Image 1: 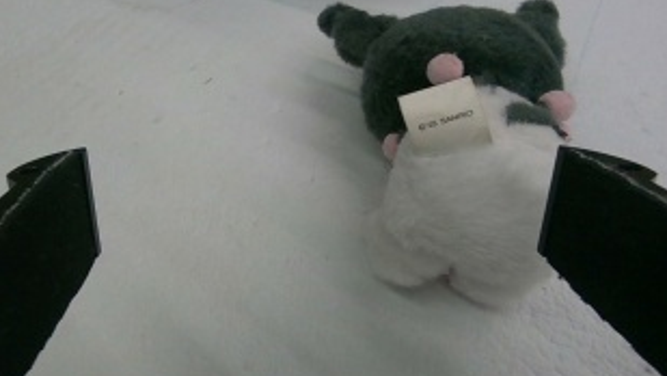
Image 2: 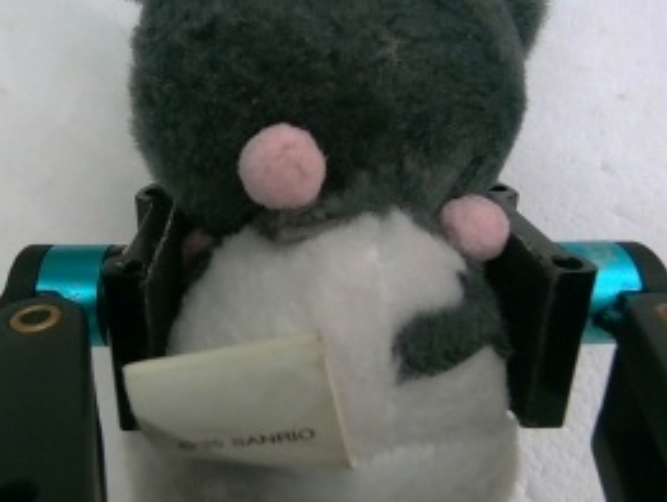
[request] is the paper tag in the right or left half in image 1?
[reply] right
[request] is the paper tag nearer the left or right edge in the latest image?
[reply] left
